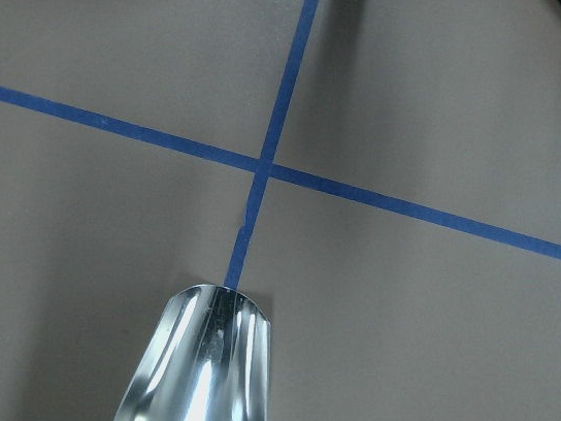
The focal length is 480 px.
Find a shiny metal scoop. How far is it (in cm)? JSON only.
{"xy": [191, 415], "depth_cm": 30.2}
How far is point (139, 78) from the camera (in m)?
0.337
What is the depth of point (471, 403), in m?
0.338
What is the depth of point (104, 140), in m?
0.336
